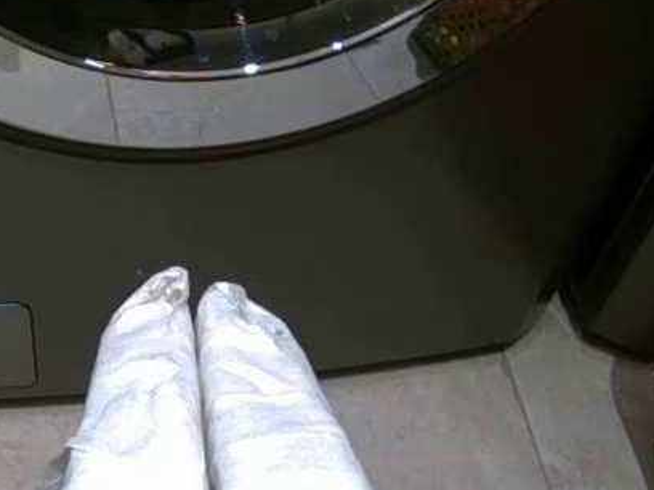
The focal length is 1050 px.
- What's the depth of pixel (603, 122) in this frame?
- It's roughly 77.9 cm from the lens.
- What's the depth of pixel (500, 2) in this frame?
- It's roughly 66.2 cm from the lens.
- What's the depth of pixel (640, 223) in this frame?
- It's roughly 90.6 cm from the lens.
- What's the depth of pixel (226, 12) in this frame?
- It's roughly 61.8 cm from the lens.
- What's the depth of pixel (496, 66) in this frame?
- It's roughly 70.4 cm from the lens.
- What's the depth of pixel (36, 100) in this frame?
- It's roughly 60.5 cm from the lens.
